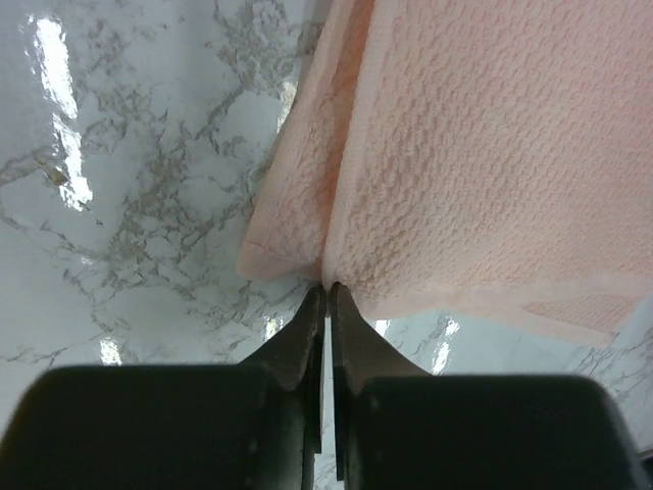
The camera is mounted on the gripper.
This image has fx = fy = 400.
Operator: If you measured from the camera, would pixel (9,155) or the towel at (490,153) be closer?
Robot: Pixel (9,155), by the look of it.
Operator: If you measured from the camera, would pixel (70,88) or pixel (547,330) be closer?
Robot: Pixel (70,88), by the look of it.
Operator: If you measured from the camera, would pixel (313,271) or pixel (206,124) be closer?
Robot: Pixel (206,124), by the look of it.
